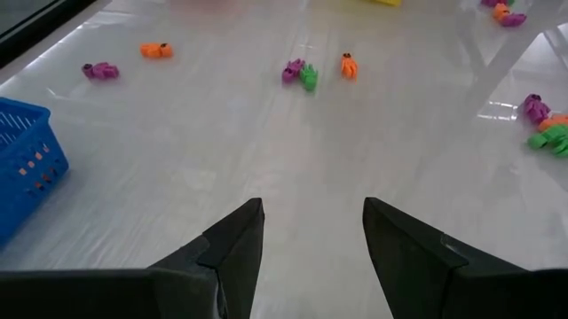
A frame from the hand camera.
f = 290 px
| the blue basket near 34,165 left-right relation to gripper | left |
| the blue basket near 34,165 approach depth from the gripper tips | 3.2 inches |
